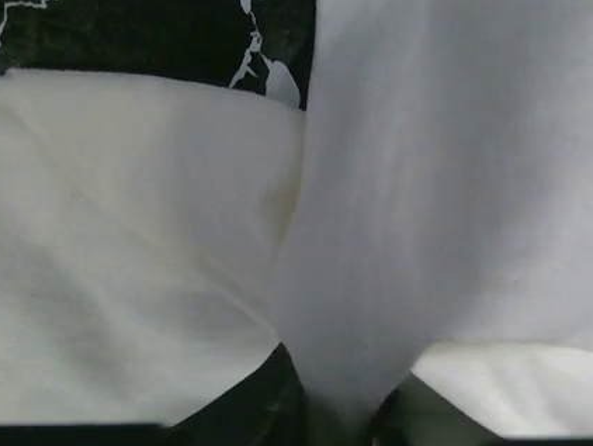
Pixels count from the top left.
How far into the scene is point (x=132, y=265), counting from the camera?
Answer: 5.6 inches
Can you measure point (x=363, y=415) to point (x=441, y=346)?
Answer: 2.3 inches
Check whether the distance from the camera to point (x=280, y=359) is below 10 inches. Return a boolean.
Answer: true
Order point (x=363, y=415) and point (x=9, y=412) by distance to the camera: which is closest?
Answer: point (x=363, y=415)
Who's farther from the camera here, point (x=309, y=363) or point (x=441, y=346)?
Answer: point (x=441, y=346)
So how far is point (x=9, y=412) from point (x=132, y=265)?
Answer: 2.1 inches
How far into the scene is point (x=564, y=239), counting from the camera?
Answer: 5.2 inches
Distance from point (x=309, y=363) to point (x=564, y=239)?
Answer: 2.8 inches
